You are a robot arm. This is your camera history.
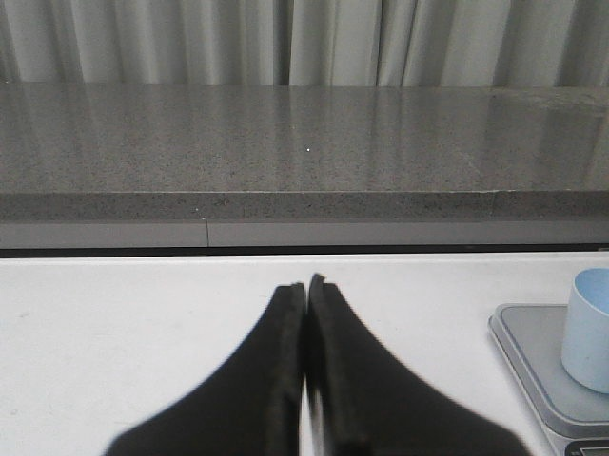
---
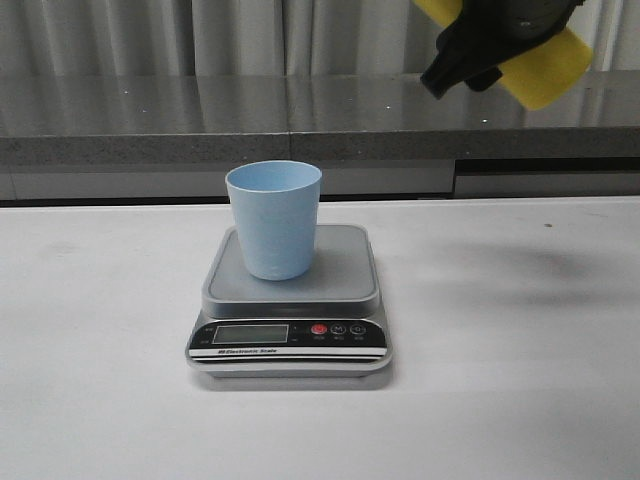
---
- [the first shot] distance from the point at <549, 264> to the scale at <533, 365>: 25.1 centimeters.
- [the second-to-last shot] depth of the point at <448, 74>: 121.2 centimeters.
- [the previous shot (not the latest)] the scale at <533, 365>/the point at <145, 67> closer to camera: The scale at <533, 365>.
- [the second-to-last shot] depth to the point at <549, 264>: 62.0 centimeters.
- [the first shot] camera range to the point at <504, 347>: 44.7 centimeters.
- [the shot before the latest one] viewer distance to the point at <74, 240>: 61.6 centimeters.
